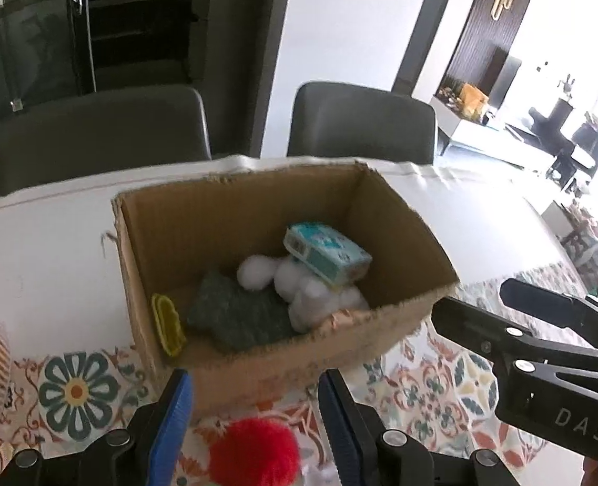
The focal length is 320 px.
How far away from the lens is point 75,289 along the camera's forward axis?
30.6cm

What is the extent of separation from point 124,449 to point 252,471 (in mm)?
169

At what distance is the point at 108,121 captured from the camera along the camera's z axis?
41.2cm

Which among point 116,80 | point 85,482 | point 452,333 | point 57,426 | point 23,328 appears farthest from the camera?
point 116,80

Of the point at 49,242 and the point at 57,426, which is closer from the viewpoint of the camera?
the point at 57,426

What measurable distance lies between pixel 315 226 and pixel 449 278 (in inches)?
5.54

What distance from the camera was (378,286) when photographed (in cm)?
33.1

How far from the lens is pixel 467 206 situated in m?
0.619

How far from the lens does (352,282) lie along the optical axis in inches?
12.07

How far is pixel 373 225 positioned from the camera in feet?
1.062

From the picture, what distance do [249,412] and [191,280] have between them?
0.148m

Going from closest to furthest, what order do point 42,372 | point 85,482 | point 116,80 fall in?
point 85,482
point 42,372
point 116,80

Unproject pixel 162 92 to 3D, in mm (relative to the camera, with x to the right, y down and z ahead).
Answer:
(-199, -242, 432)

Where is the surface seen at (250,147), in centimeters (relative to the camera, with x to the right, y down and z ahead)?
(-22.2, -46.5, 149.6)

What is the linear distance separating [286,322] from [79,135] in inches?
16.60

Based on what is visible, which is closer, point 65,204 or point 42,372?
point 42,372

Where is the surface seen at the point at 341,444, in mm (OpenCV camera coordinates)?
(14, 58, 81)

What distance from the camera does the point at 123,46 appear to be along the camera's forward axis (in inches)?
44.74

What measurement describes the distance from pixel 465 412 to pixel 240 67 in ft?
5.049

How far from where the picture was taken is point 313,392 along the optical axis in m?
0.300

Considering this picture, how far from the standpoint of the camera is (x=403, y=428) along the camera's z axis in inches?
11.56

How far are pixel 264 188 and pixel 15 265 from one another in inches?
13.47

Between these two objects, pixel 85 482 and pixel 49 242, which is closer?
pixel 85 482
